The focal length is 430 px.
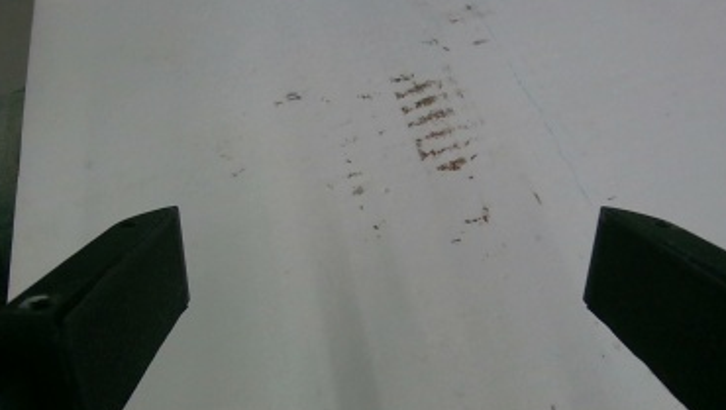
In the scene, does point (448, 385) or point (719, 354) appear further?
point (448, 385)

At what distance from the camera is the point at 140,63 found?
26.8 cm

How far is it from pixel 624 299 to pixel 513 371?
0.402 ft

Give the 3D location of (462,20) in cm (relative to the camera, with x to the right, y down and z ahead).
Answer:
(6.6, -12.3, 28.4)

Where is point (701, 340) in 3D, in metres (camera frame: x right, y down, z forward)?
(0.056, 0.022, 0.073)

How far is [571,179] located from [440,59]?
0.351ft

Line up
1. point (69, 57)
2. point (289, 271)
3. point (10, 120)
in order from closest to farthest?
point (289, 271)
point (69, 57)
point (10, 120)

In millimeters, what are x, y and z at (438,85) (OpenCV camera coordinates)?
(46, -73, 262)

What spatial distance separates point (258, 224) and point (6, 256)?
0.28m

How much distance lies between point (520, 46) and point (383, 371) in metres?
0.22

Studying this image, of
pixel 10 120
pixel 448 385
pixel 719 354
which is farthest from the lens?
pixel 10 120

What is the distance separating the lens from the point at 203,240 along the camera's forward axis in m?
0.22

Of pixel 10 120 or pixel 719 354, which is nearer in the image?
pixel 719 354

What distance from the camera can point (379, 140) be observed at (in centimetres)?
24.5

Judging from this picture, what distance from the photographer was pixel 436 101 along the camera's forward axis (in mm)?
257

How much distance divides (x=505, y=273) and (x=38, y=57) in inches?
12.53

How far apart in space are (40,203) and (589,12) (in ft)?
1.18

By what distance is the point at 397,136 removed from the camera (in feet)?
0.81

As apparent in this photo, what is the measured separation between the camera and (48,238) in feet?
0.72

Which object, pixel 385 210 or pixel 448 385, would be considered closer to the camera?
pixel 448 385

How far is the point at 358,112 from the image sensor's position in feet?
0.83

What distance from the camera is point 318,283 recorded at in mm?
211

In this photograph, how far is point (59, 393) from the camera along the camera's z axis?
57mm
